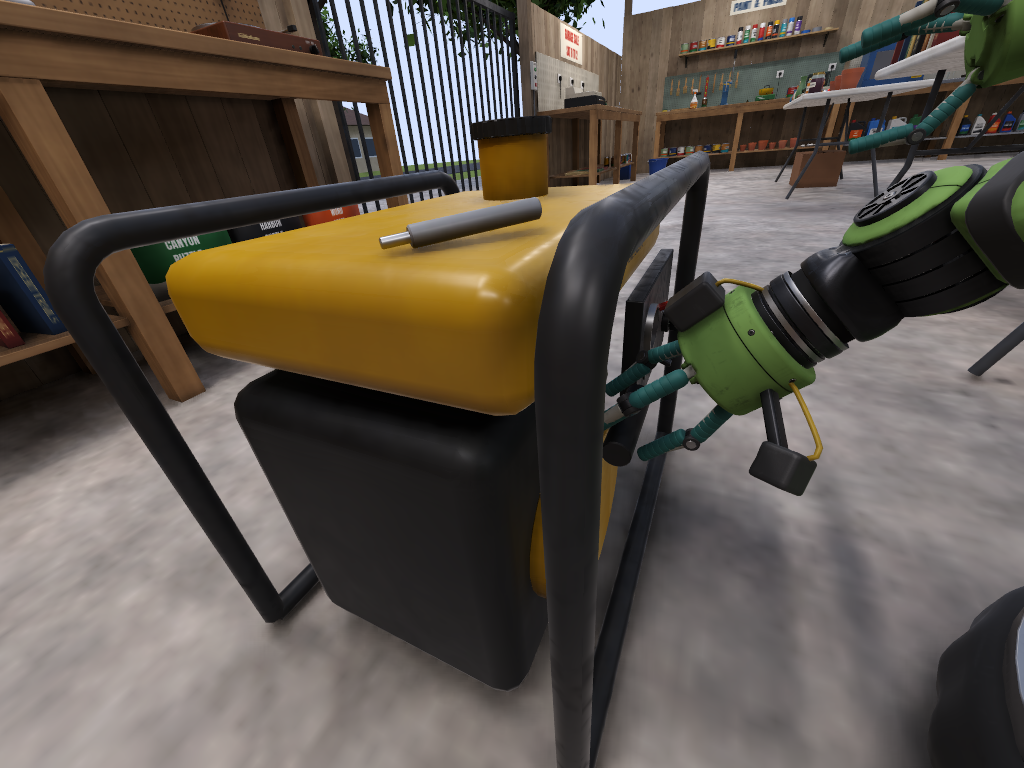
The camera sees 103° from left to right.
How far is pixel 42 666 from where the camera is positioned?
549 mm

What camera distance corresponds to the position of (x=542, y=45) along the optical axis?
13.586 feet

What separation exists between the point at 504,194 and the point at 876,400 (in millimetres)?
967

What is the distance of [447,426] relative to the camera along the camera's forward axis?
0.30 m

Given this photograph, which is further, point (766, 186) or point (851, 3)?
point (851, 3)

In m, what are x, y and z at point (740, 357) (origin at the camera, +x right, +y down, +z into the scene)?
(0.150, -0.017, 0.264)

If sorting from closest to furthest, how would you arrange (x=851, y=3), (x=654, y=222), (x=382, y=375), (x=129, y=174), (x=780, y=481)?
(x=654, y=222) < (x=780, y=481) < (x=382, y=375) < (x=129, y=174) < (x=851, y=3)

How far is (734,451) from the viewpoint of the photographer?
2.650 feet

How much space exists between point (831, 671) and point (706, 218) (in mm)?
3177

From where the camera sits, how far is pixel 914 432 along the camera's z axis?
2.671 ft

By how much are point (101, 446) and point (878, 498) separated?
1.67m

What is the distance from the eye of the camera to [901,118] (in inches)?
209.60

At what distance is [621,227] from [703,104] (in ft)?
25.43

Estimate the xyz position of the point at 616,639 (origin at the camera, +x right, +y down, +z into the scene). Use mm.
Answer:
(128, 313, 495)

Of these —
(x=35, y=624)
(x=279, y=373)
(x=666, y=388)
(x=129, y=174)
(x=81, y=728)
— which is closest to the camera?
(x=666, y=388)

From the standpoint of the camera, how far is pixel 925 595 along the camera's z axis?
53.8 centimetres

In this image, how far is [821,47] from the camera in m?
5.68

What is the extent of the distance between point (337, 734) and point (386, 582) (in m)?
0.20

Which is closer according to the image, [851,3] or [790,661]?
[790,661]

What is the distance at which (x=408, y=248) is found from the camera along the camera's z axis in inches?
11.51

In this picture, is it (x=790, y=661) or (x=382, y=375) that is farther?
(x=790, y=661)

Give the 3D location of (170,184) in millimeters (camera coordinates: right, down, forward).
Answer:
(-1333, -779, 1575)

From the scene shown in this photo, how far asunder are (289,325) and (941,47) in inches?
79.64
